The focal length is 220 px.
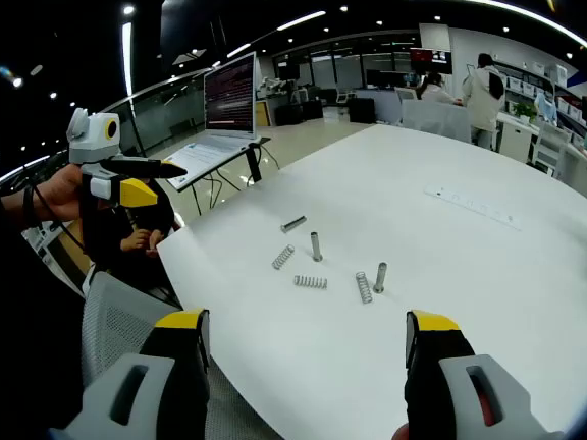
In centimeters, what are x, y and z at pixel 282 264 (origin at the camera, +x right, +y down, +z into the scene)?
(-1.9, 8.0, 38.1)

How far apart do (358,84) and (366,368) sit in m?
5.74

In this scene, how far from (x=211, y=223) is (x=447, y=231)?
55.6 cm

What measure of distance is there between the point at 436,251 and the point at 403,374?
0.23 m

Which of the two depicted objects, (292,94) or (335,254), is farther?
(292,94)

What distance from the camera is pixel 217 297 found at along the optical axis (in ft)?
1.12

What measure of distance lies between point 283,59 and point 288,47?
1.325ft

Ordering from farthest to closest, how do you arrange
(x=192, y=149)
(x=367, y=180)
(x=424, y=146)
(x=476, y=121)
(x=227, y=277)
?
(x=476, y=121)
(x=424, y=146)
(x=192, y=149)
(x=367, y=180)
(x=227, y=277)

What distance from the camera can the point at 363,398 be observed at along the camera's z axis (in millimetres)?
177

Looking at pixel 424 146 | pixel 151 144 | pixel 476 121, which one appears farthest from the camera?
pixel 151 144

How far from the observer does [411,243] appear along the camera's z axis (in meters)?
0.36

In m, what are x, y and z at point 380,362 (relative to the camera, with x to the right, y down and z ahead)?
(0.107, 0.179, 0.211)

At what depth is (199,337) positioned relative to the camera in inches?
3.07

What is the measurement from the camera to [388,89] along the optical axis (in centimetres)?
405.9

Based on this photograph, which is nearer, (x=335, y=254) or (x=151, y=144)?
(x=335, y=254)

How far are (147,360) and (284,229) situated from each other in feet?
1.34

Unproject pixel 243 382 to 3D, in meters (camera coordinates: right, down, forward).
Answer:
(-0.069, 0.212, 0.218)

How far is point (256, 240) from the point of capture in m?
0.45

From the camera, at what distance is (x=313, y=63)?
460.7 cm

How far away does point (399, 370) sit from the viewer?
0.19m

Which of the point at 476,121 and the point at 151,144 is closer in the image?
the point at 476,121

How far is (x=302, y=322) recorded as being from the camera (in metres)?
0.28

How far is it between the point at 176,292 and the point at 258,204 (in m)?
0.31
